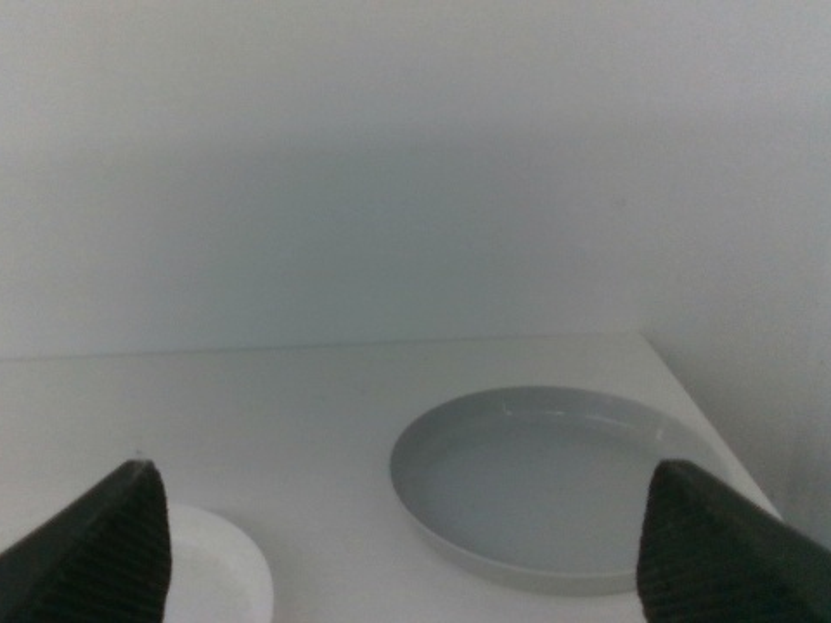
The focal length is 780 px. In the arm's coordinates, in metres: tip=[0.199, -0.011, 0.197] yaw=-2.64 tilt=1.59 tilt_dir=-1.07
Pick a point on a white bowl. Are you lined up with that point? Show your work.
White bowl: at (217, 571)
Where the gripper would land, going straight down: below the image
Gap right in the image ≈ -0.093 m
Gap up in the image ≈ 0.230 m
Image right, in the arm's axes = (cos(yaw), sin(yaw)) = (cos(-2.64), sin(-2.64)) = (-0.877, -0.481)
Image up, in the arm's axes = (-sin(yaw), cos(yaw)) = (0.481, -0.877)
Move = gap right × image right + gap up × image up = -0.093 × (-0.877, -0.481) + 0.230 × (0.481, -0.877) = (0.192, -0.157) m
Target = tip + move = (0.199, -0.011) + (0.192, -0.157) = (0.391, -0.168) m
Length of the move = √(0.192² + (-0.157)²) = 0.248 m
Lined up (within 0.02 m)? 0.248 ≥ 0.02, so no
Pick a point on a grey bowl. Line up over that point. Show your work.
Grey bowl: at (561, 485)
Where the gripper would land, going straight down: below the image
Gap right in the image ≈ 0.097 m
Gap up in the image ≈ 0.305 m
Image right, in the arm's axes = (cos(yaw), sin(yaw)) = (cos(-2.64), sin(-2.64)) = (-0.877, -0.481)
Image up, in the arm's axes = (-sin(yaw), cos(yaw)) = (0.481, -0.877)
Move = gap right × image right + gap up × image up = 0.097 × (-0.877, -0.481) + 0.305 × (0.481, -0.877) = (0.062, -0.314) m
Target = tip + move = (0.199, -0.011) + (0.062, -0.314) = (0.261, -0.325) m
Length of the move = √(0.062² + (-0.314)²) = 0.320 m
Lined up before moving (within 0.02 m)? 0.320 ≥ 0.02, so no
